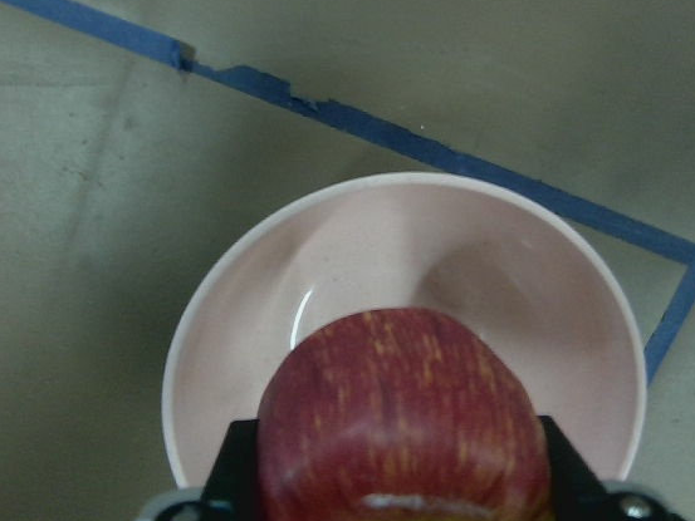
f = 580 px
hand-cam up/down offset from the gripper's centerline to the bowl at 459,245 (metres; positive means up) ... 0.045
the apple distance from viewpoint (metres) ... 0.124
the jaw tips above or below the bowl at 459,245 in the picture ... below
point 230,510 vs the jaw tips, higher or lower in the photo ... lower
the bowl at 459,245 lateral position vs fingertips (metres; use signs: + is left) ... -0.033
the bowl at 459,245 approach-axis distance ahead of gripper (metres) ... 0.075
